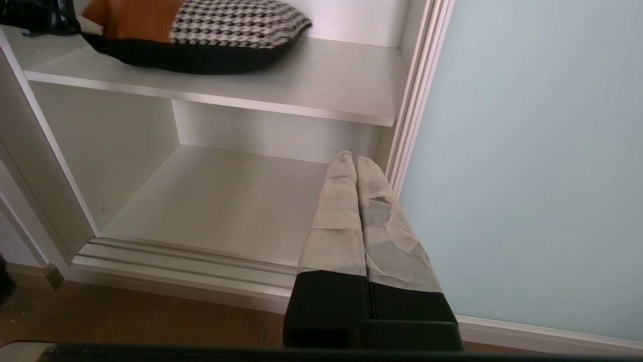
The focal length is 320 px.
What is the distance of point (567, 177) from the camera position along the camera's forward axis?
1.632 ft

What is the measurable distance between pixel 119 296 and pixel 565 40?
41.29 inches

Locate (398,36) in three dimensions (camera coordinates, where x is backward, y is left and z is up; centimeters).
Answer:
(-91.2, -21.9, 40.9)

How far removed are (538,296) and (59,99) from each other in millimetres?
1117

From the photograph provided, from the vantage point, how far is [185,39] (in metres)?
0.595

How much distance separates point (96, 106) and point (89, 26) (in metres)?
0.256

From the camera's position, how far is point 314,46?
0.881 m

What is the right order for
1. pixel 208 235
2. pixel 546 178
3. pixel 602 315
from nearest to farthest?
pixel 546 178 → pixel 602 315 → pixel 208 235

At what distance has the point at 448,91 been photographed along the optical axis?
44.6 centimetres

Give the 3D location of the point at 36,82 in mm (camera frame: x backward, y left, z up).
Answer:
(-649, 573, 199)

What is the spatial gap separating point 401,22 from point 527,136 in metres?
0.572

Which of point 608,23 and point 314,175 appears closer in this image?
point 608,23

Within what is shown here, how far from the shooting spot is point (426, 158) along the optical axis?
1.684ft

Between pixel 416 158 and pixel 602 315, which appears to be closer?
pixel 416 158

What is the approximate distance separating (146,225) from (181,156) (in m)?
0.342

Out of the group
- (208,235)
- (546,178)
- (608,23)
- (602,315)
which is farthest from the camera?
(208,235)

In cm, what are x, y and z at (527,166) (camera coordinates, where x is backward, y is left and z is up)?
(-49.5, -32.1, 2.2)

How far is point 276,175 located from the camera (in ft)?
3.759

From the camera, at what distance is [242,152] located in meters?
1.241

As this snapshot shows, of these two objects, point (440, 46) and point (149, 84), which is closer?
point (440, 46)

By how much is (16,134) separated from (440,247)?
34.60 inches

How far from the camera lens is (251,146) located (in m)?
1.224

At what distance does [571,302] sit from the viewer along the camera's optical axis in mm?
666
